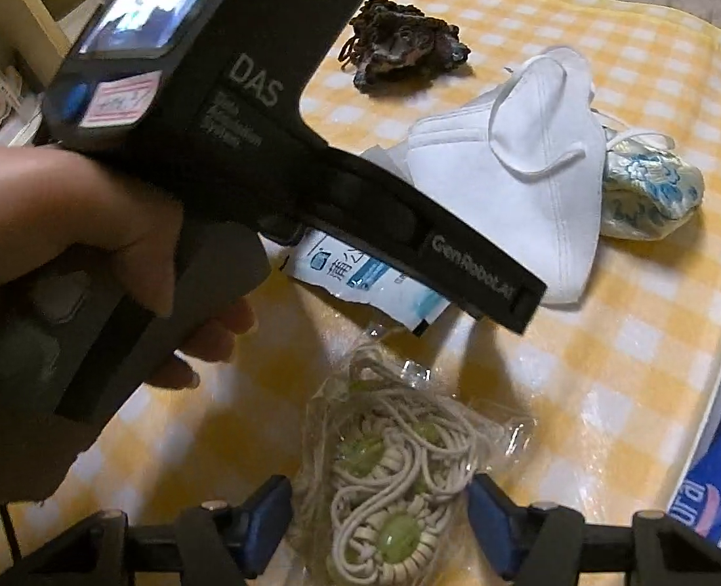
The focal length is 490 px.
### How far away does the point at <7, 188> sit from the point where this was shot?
85 mm

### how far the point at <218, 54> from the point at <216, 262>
73 mm

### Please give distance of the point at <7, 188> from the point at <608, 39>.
444 mm

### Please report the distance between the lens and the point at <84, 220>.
101 mm

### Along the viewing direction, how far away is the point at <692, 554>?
61 mm

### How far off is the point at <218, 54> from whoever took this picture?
96 mm

